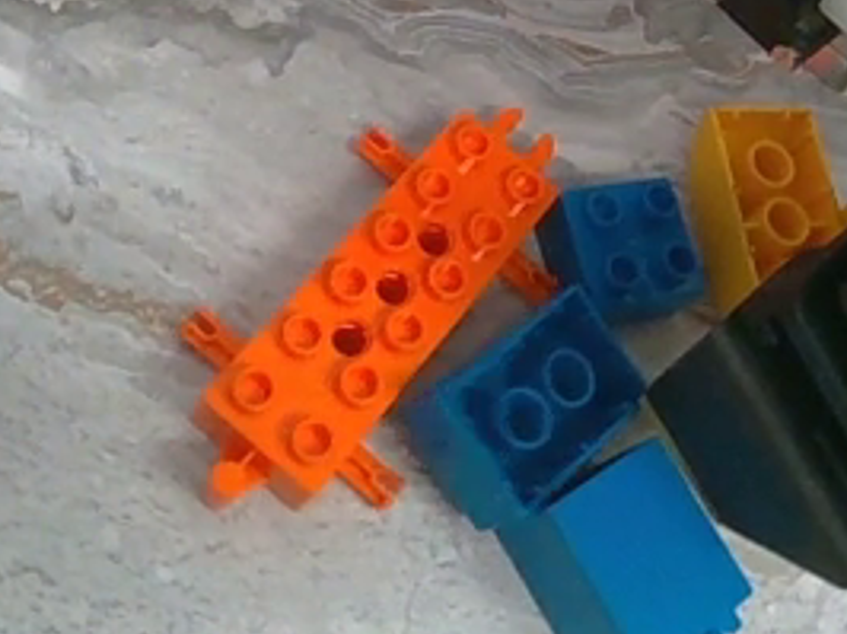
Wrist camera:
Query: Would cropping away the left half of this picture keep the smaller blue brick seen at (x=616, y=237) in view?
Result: Yes
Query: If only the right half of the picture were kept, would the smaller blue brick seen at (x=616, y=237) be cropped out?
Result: No
